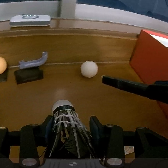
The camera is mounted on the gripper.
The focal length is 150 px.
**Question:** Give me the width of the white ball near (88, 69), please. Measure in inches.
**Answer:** Best guess: 1.6 inches.

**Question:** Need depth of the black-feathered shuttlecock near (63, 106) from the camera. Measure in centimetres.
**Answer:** 15.6 centimetres, roughly.

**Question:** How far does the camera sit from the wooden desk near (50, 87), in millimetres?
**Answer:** 310 millimetres from the camera.

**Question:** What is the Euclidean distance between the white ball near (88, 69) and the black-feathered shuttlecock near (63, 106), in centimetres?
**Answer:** Roughly 18.9 centimetres in a straight line.

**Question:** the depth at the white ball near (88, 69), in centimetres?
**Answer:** Close to 33.0 centimetres.

